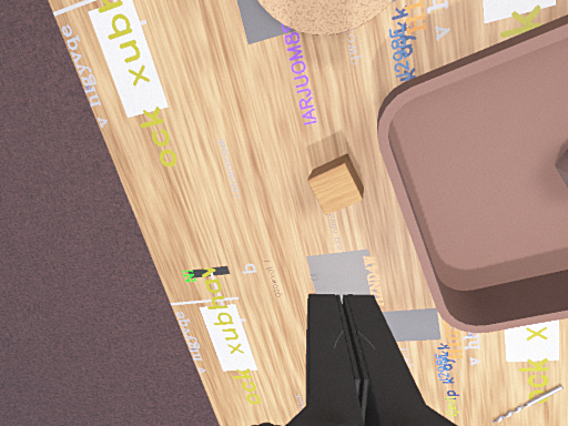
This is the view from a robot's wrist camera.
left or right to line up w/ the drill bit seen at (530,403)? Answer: right
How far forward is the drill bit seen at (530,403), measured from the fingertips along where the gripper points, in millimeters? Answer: 106 millimeters
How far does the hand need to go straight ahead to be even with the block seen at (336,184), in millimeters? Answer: 105 millimeters
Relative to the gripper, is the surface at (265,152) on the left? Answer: yes
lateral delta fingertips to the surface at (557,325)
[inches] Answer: 6.3 inches right
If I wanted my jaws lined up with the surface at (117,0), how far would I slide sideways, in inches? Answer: 4.8 inches left
